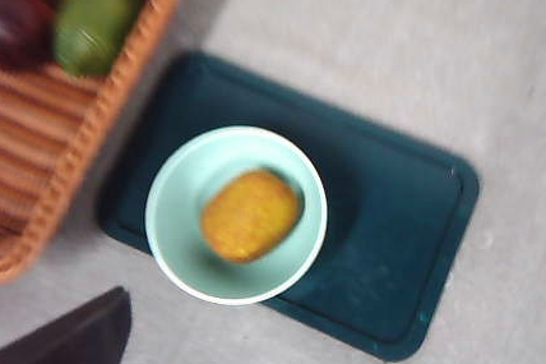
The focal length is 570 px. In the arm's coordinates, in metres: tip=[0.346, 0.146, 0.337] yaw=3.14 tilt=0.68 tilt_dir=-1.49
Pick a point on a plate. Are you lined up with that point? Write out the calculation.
Plate: pixel (402, 232)
Where the gripper would land if it went straight down: (367, 335)
Error right in the picture ~ 0.027 m
Error up in the picture ~ 0.076 m
Picture right, in the arm's axes = (cos(yaw), sin(yaw)) = (cos(3.14), sin(3.14)) = (-1.000, 0.002)
Picture up, in the arm's axes = (-sin(yaw), cos(yaw)) = (-0.002, -1.000)
Move = error right * picture right + error up * picture up = 0.027 * (-1.000, 0.002) + 0.076 * (-0.002, -1.000) = (-0.027, -0.076) m
Goal = tip + move = (0.346, 0.146) + (-0.027, -0.076) = (0.319, 0.070) m
Length of the move = sqrt((-0.027)**2 + (-0.076)**2) = 0.081 m
Lined up (within 0.02 m)? 0.081 >= 0.02, so no
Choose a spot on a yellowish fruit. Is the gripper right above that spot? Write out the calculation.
Yellowish fruit: pixel (252, 215)
Where the gripper would land if it went straight down: (367, 335)
Error right in the picture ~ -0.079 m
Error up in the picture ~ 0.079 m
Picture right, in the arm's axes = (cos(yaw), sin(yaw)) = (cos(3.14), sin(3.14)) = (-1.000, 0.002)
Picture up, in the arm's axes = (-sin(yaw), cos(yaw)) = (-0.002, -1.000)
Move = error right * picture right + error up * picture up = -0.079 * (-1.000, 0.002) + 0.079 * (-0.002, -1.000) = (0.079, -0.079) m
Goal = tip + move = (0.346, 0.146) + (0.079, -0.079) = (0.425, 0.067) m
Length of the move = sqrt(0.079**2 + (-0.079)**2) = 0.112 m
Lined up (within 0.02 m)? 0.112 >= 0.02, so no
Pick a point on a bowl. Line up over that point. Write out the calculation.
Bowl: pixel (176, 245)
Where the gripper would land if it went straight down: (367, 335)
Error right in the picture ~ -0.131 m
Error up in the picture ~ 0.058 m
Picture right, in the arm's axes = (cos(yaw), sin(yaw)) = (cos(3.14), sin(3.14)) = (-1.000, 0.002)
Picture up, in the arm's axes = (-sin(yaw), cos(yaw)) = (-0.002, -1.000)
Move = error right * picture right + error up * picture up = -0.131 * (-1.000, 0.002) + 0.058 * (-0.002, -1.000) = (0.131, -0.058) m
Goal = tip + move = (0.346, 0.146) + (0.131, -0.058) = (0.477, 0.088) m
Length of the move = sqrt(0.131**2 + (-0.058)**2) = 0.143 m
Lined up before moving (within 0.02 m)? 0.143 >= 0.02, so no
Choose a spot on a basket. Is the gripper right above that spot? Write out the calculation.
Basket: pixel (0, 169)
Where the gripper would land if it went straight down: (367, 335)
Error right in the picture ~ -0.280 m
Error up in the picture ~ 0.121 m
Picture right, in the arm's axes = (cos(yaw), sin(yaw)) = (cos(3.14), sin(3.14)) = (-1.000, 0.002)
Picture up, in the arm's axes = (-sin(yaw), cos(yaw)) = (-0.002, -1.000)
Move = error right * picture right + error up * picture up = -0.280 * (-1.000, 0.002) + 0.121 * (-0.002, -1.000) = (0.280, -0.122) m
Goal = tip + move = (0.346, 0.146) + (0.280, -0.122) = (0.626, 0.024) m
Length of the move = sqrt(0.280**2 + (-0.122)**2) = 0.305 m
Lined up (within 0.02 m)? 0.305 >= 0.02, so no
